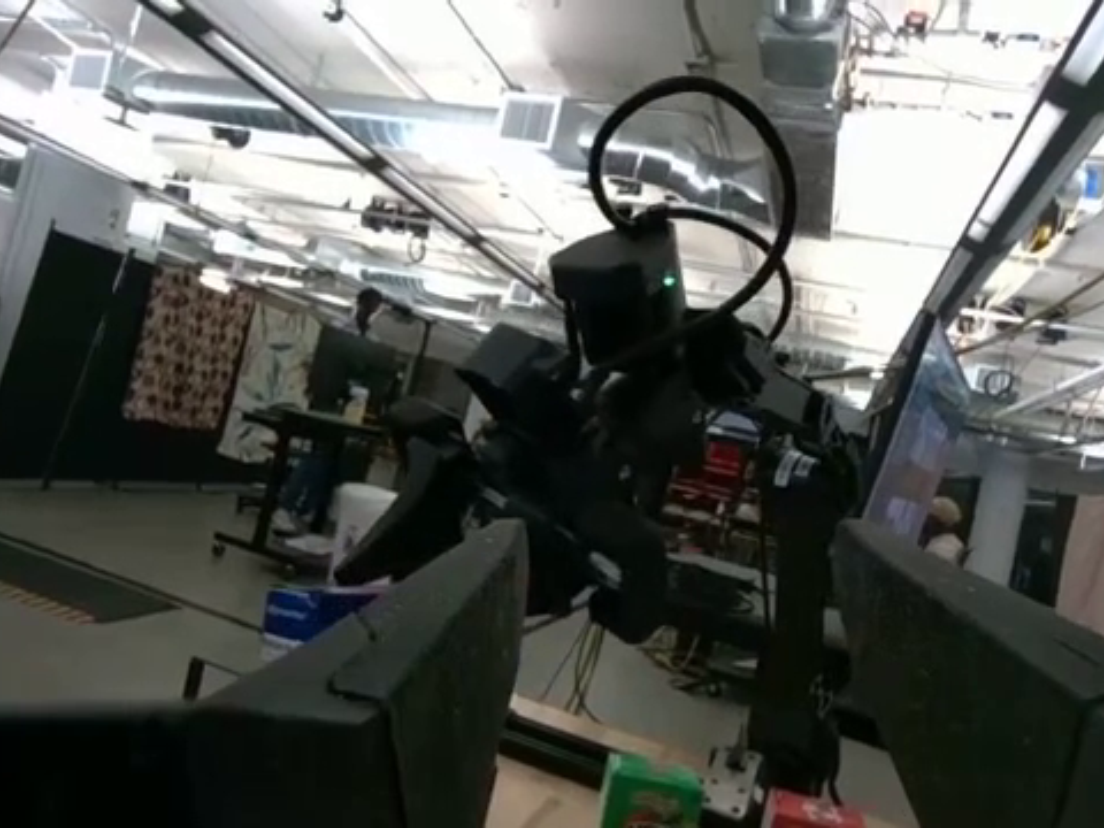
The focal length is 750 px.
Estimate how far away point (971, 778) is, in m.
0.07
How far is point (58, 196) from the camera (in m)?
4.71
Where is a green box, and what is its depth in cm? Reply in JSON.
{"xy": [652, 792], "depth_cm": 55.6}
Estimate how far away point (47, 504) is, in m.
4.48
